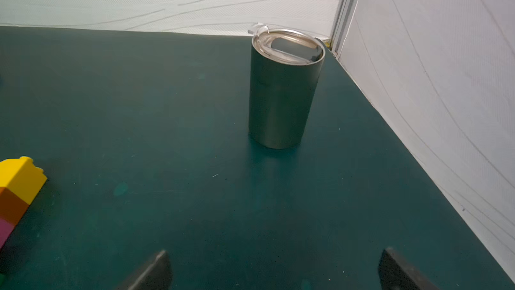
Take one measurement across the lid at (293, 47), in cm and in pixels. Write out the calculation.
Actual size ~ 8.1 cm
Edges: (252, 39), (324, 54)
Size in the image = sqrt((324 - 252)**2 + (54 - 39)**2) = 74 px
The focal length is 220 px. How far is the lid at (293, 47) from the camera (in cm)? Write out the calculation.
Distance = focal length * actual size / size in the image = 220 * 8.1 / 74 = 24.1 cm
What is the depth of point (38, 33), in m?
0.412
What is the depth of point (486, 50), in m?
0.257
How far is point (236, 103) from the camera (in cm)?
35.5
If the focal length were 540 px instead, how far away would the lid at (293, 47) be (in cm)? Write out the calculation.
Distance = focal length * actual size / size in the image = 540 * 8.1 / 74 = 59.1 cm
